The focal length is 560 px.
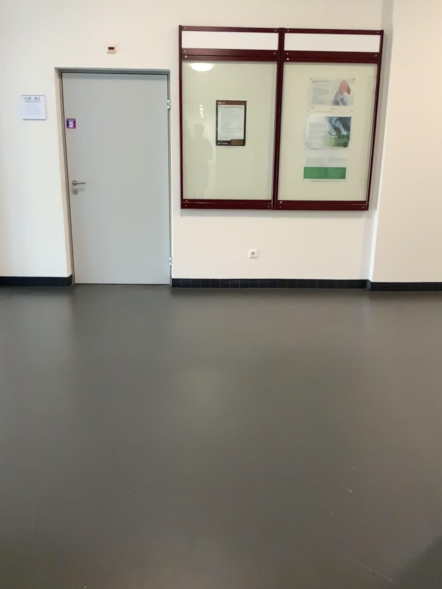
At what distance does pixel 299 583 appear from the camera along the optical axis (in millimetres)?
1865

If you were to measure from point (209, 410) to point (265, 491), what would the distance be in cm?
78

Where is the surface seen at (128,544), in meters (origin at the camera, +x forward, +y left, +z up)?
(2.03, 0.33, -0.91)

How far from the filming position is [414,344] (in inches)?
161

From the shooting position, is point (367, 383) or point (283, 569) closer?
point (283, 569)

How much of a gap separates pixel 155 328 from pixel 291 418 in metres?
1.68

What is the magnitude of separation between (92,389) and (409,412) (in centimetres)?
181

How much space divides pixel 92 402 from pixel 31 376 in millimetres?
559

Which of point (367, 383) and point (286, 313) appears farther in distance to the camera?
point (286, 313)

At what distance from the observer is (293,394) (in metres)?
3.28

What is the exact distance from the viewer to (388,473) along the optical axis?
250 cm

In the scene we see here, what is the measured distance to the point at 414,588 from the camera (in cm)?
185

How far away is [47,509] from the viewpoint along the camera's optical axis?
2.22m

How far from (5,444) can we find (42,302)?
2.41m

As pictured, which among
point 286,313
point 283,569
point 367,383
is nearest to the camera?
point 283,569

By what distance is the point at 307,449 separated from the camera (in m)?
2.69

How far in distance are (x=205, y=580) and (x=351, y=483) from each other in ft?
2.75

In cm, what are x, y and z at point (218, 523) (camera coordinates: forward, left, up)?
(215, 1, -88)

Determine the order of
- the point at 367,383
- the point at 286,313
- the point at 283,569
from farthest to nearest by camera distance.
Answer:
the point at 286,313, the point at 367,383, the point at 283,569

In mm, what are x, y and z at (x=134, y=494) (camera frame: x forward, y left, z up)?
(2319, 360, -828)

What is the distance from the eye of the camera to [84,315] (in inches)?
182

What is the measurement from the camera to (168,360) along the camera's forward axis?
377 centimetres
